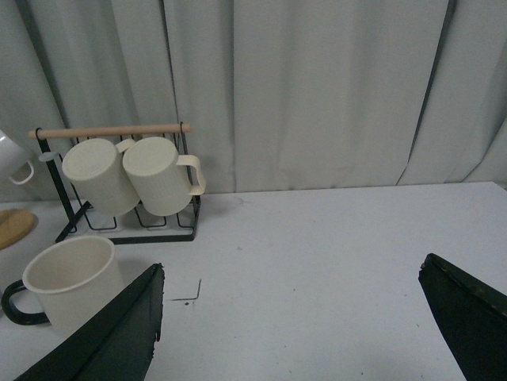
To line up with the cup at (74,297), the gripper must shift left.
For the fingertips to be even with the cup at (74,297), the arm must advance 157 millimetres.
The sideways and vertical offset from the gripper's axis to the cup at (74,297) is 199 millimetres left and 192 millimetres down.
